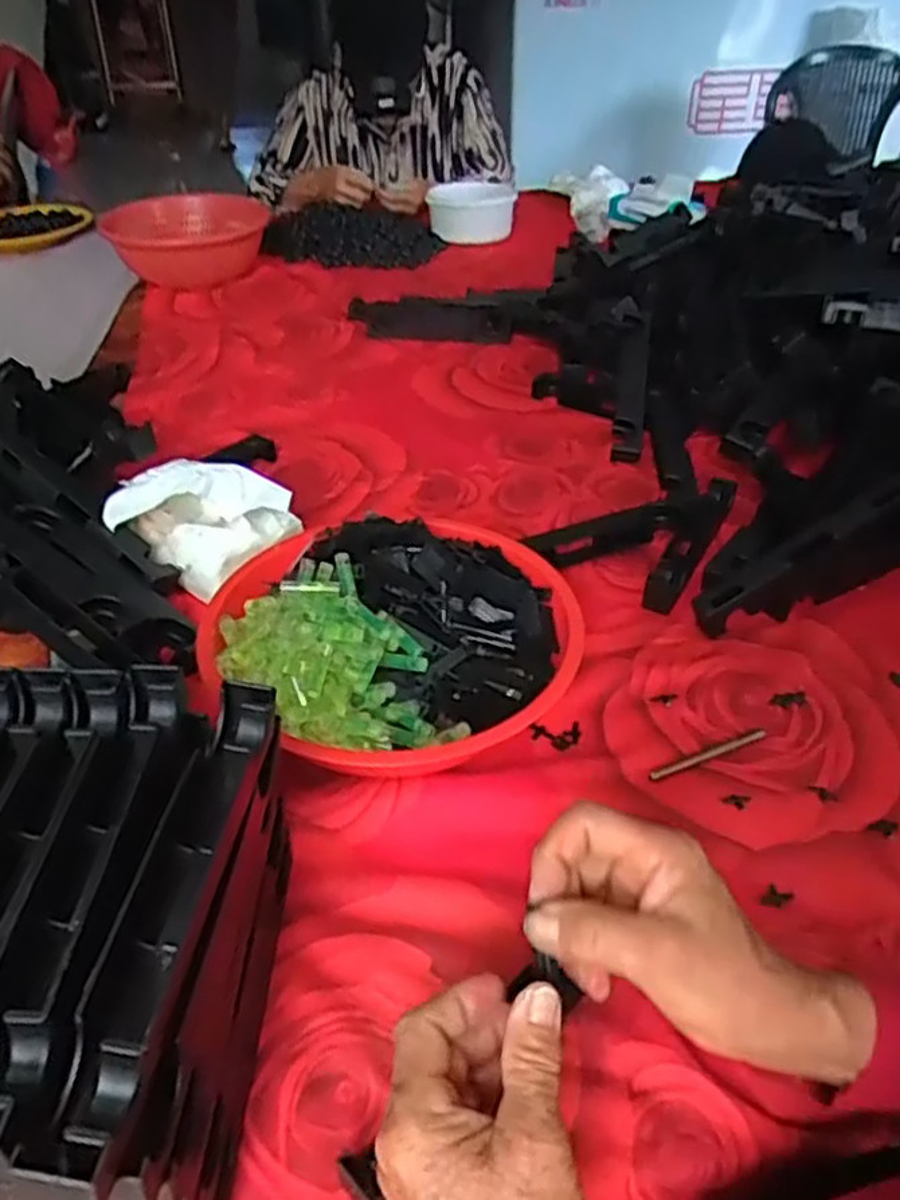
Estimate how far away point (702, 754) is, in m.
0.577
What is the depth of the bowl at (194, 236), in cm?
138.9
